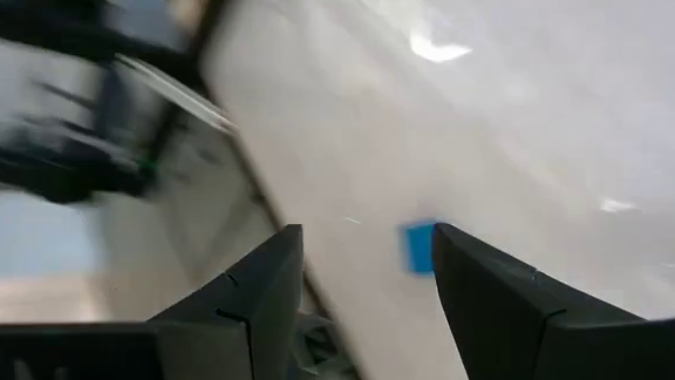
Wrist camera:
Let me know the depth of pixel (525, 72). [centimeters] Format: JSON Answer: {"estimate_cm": 25.0}
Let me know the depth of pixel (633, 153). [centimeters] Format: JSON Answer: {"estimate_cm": 21.0}
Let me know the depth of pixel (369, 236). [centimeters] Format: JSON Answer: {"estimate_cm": 34.2}
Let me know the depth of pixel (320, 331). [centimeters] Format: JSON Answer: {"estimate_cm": 36.2}
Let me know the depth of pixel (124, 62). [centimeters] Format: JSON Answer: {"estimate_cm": 49.5}
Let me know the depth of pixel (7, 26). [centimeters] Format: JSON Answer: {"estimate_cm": 40.0}
